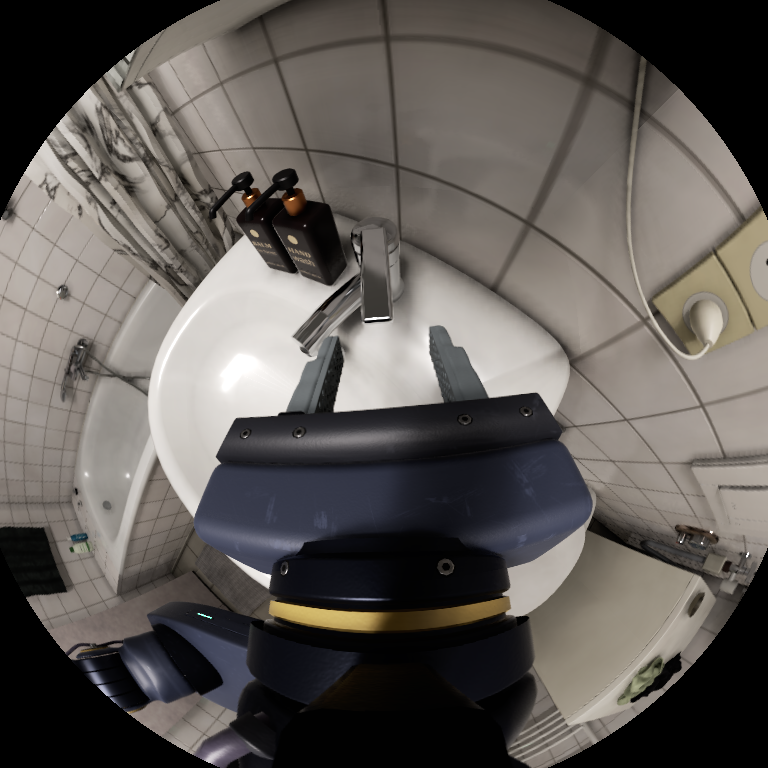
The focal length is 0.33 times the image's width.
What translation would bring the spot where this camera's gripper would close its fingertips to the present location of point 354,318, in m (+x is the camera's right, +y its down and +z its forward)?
(-0.037, -0.055, 0.140)

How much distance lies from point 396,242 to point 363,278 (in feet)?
0.207

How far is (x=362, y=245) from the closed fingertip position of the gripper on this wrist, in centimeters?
10.0

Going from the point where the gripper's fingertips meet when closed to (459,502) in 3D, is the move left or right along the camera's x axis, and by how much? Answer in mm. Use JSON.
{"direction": "right", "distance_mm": 16}

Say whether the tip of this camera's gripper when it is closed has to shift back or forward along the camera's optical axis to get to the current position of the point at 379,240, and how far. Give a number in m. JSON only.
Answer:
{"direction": "forward", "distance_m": 0.031}

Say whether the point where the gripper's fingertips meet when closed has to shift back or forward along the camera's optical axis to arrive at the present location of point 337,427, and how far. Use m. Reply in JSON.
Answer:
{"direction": "back", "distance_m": 0.087}

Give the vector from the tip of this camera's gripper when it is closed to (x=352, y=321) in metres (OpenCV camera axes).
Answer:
(-0.039, -0.051, 0.140)

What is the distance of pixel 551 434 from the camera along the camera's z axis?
6.1 cm

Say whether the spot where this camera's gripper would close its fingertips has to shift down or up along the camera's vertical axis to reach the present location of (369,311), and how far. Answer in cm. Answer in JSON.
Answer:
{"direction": "up", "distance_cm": 2.7}

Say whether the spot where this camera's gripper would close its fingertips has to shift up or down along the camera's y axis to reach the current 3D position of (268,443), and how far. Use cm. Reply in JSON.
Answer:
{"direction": "down", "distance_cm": 4.5}

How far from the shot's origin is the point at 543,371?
269mm

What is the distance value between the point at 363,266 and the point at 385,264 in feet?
0.059

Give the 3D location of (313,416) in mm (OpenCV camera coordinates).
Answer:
(-23, 11, 79)

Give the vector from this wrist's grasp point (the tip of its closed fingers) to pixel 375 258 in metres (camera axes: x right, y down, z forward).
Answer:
(-0.008, -0.077, 0.027)

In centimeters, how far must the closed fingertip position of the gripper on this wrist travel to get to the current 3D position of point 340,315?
9.8

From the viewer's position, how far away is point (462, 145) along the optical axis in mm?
139

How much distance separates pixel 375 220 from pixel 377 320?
0.114m

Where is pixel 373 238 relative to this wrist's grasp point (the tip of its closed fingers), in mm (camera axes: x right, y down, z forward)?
(-10, -100, 32)

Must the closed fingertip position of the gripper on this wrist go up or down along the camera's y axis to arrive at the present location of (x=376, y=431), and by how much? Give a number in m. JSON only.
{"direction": "down", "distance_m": 0.040}

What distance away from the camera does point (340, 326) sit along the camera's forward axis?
303 millimetres
